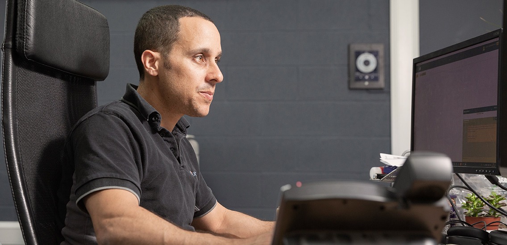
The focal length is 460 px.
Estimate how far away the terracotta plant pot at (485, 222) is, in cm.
132.7
